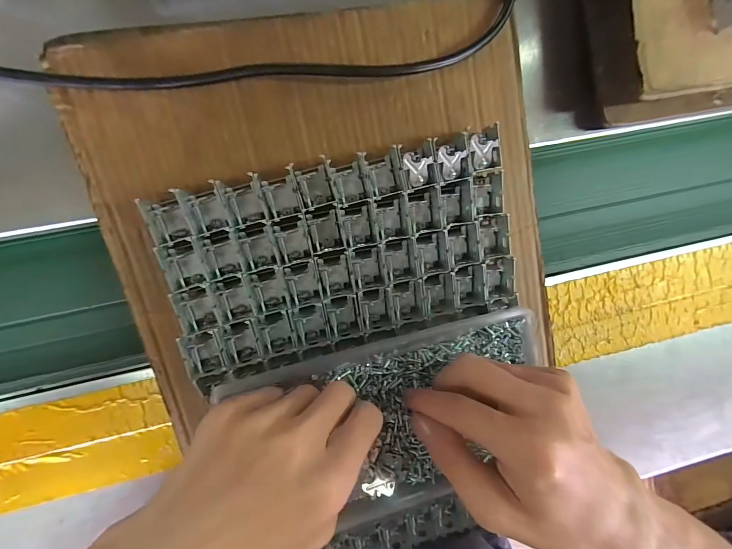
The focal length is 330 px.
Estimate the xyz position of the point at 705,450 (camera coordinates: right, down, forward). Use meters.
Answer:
(0.345, 0.179, 0.337)

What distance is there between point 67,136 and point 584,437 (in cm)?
34.5

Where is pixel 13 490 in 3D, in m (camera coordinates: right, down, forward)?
(-0.278, 0.171, 0.262)

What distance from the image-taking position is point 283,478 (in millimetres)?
138

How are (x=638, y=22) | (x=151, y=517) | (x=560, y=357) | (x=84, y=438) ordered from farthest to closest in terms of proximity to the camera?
(x=560, y=357), (x=84, y=438), (x=638, y=22), (x=151, y=517)

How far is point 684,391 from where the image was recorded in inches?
12.91

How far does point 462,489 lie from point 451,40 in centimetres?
28.6

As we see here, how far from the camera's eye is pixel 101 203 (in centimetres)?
21.8

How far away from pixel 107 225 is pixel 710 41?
437 mm

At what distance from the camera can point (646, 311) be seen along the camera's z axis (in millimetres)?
318

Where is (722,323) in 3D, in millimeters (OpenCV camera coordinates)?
(353, 49, 328)

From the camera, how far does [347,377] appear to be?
0.216m

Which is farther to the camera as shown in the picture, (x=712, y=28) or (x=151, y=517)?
(x=712, y=28)

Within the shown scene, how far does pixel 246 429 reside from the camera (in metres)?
0.151

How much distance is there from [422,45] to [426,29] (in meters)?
0.011

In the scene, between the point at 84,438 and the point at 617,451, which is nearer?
the point at 84,438

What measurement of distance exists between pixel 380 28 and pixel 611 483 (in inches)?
12.14

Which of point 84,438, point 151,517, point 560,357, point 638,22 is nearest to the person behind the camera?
point 151,517

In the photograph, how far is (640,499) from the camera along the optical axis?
0.186 m

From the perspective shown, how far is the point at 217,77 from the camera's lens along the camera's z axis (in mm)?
218

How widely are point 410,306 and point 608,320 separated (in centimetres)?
20.8

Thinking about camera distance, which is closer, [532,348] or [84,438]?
[532,348]

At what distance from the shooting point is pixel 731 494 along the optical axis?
1.630 ft
